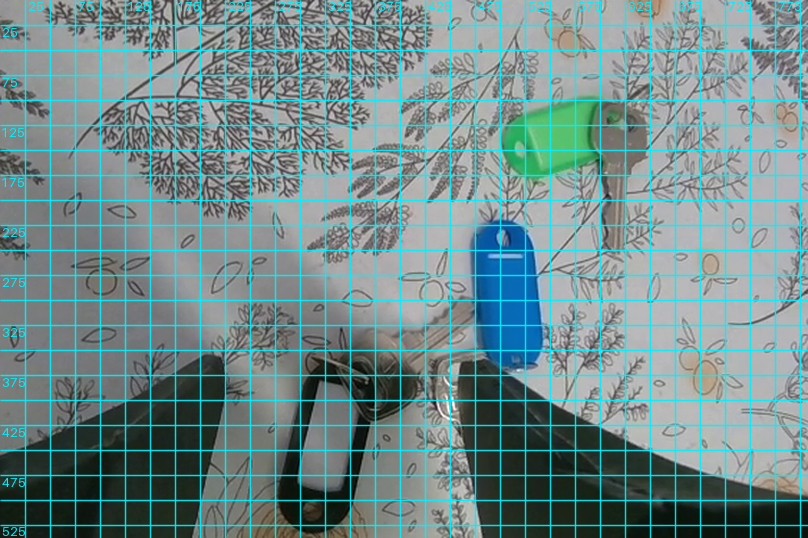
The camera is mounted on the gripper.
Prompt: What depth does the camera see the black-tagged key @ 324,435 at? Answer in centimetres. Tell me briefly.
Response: I'd estimate 15.8 centimeters.

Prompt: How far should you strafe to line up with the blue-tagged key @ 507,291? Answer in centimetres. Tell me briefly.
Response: Roughly 5.3 centimeters to the right for the blue-tagged key @ 507,291.

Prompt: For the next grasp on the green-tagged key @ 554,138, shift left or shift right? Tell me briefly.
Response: Right, that's it.

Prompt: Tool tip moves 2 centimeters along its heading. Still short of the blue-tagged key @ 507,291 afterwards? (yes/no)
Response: yes

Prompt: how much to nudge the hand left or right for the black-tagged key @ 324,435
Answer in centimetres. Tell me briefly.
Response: I'd say 0.4 centimeters to the left.

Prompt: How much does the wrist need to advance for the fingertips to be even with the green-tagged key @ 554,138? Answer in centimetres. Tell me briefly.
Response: 8.3 centimeters more.

